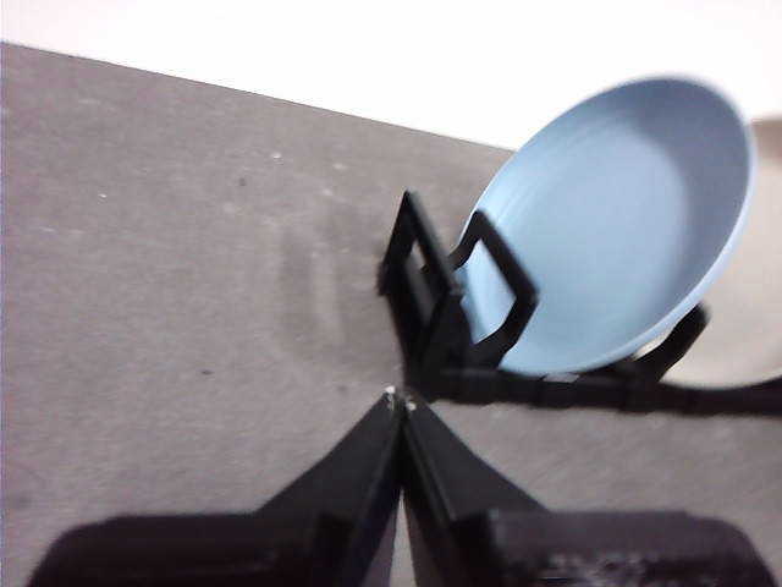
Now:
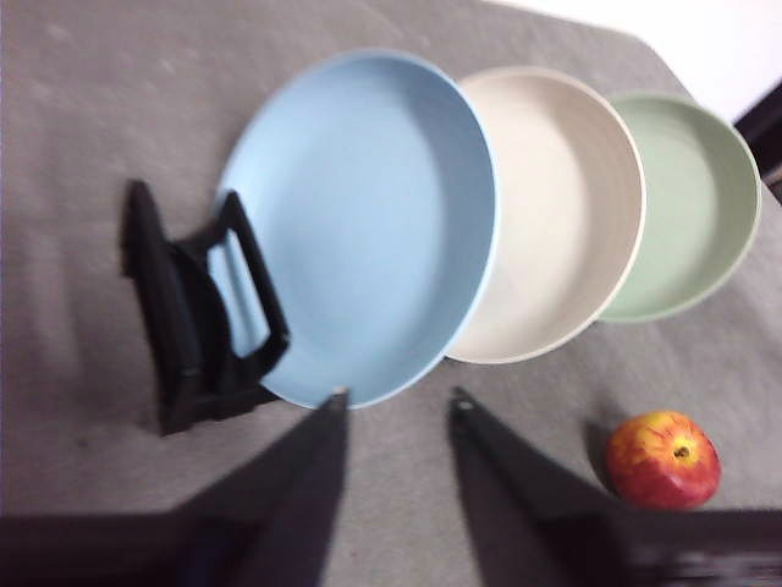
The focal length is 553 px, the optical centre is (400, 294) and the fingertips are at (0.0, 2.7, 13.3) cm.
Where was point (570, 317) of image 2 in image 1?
out of view
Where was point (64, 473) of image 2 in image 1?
[327, 405]
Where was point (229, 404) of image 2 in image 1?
[469, 387]
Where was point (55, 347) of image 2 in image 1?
[327, 326]
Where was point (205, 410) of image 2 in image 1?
[449, 384]
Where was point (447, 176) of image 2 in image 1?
[692, 181]
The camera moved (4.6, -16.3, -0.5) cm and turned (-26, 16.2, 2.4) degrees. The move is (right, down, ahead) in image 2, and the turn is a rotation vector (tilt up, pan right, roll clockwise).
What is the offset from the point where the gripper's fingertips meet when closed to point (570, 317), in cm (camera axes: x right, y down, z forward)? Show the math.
In image 1: out of view, so can't triangulate
Estimated depth ≈ 34.6 cm
Right of the camera = (x − centre x) × depth ÷ focal length = (570 − 400) × 34.6 ÷ 553 = 10.6 cm
Down from the camera = (y − centre y) × depth ÷ focal length = (317 − 294) × 34.6 ÷ 553 = 1.4 cm
Offset = (right, down, depth) − fingertips = (10.6, 1.4, 34.6) − (0.0, 2.7, 13.3) = (10.6, -1.3, 21.3) cm
Between the fingers? no
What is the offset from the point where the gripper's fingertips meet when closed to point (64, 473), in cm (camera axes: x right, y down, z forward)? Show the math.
In image 1: (327, 405)
Lens distortion: small
Without the rotation = (327, 405) rotated by (26, -16.2, -2.4) degrees = (152, 153)
Parallax in y = 153 − 473 = -320 px
Pixels from centre = 153 − 294 = -141 px
Depth = (focal length × move down − pixels from centre × move ahead) ÷ parallax = (553 × (-16.3) − (-141) × (-0.5)) ÷ (-320) = (-9013.9 − 70.5) ÷ (-320) = -9084.4 ÷ (-320) = 28.4 cm
Right of the camera ≈ -17.1 cm
Down from the camera ≈ 9.2 cm
Offset = (right, down, depth) − fingertips = (-17.1, 9.2, 28.4) − (0.0, 2.7, 13.3) = (-17.1, 6.5, 15.1) cm
Between the fingers? no
